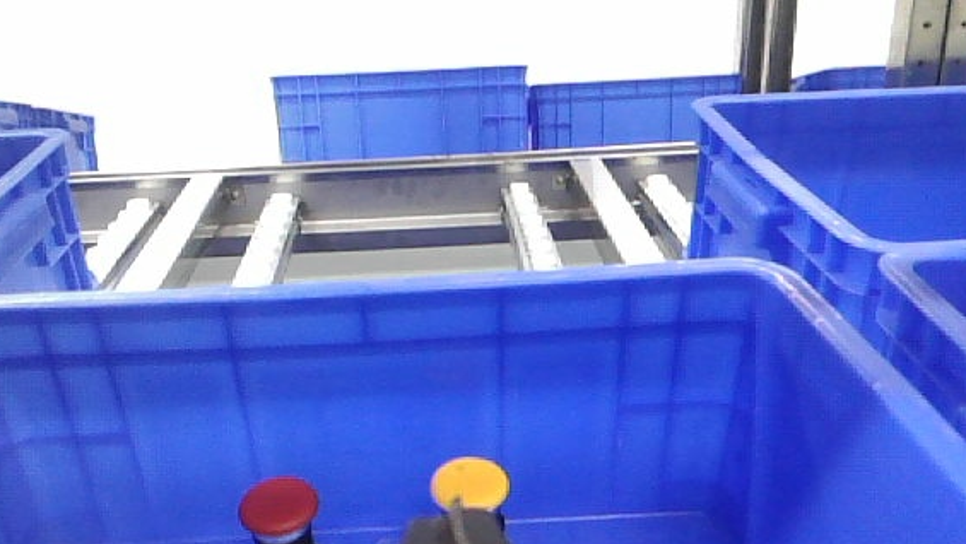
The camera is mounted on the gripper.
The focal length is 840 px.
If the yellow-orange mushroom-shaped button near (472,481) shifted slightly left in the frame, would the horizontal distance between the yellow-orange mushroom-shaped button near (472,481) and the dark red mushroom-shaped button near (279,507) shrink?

yes

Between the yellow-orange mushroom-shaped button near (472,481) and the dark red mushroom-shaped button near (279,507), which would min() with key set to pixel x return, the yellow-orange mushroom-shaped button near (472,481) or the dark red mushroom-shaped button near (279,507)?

the dark red mushroom-shaped button

